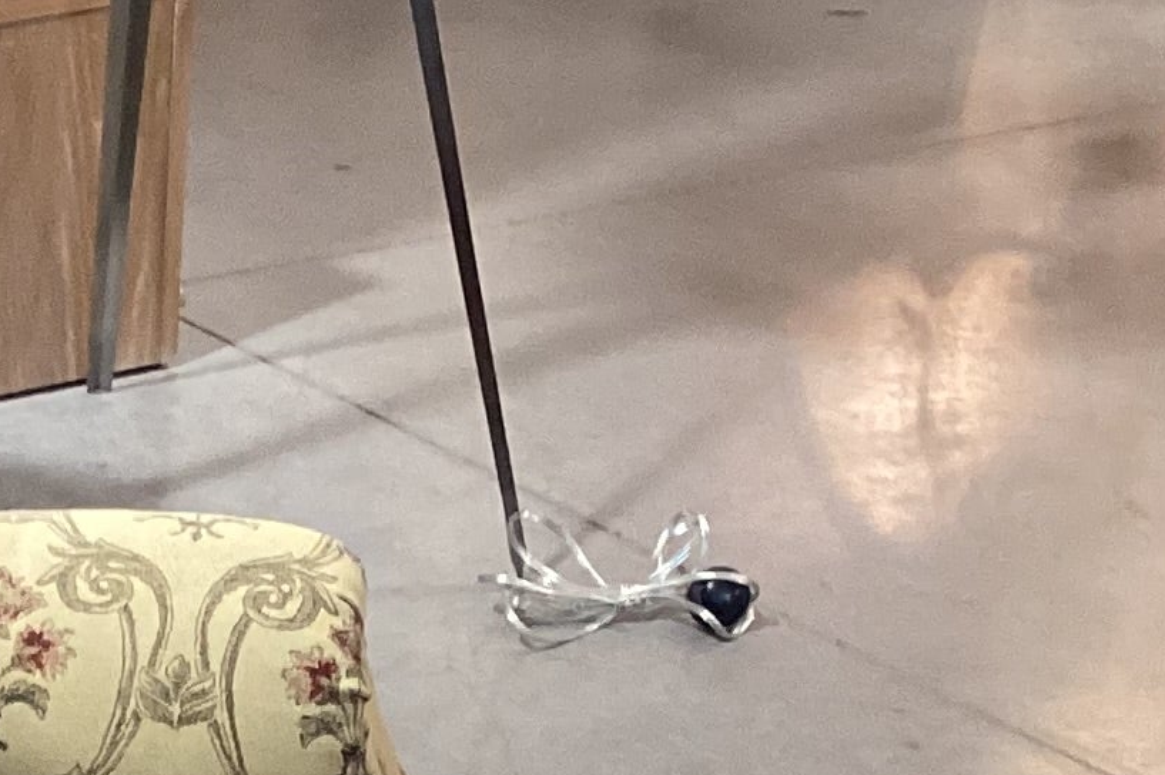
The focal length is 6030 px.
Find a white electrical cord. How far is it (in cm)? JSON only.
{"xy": [602, 600], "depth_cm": 398.0}
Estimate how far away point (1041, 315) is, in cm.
461.3
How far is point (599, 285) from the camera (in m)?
4.71
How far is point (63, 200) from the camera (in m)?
4.41
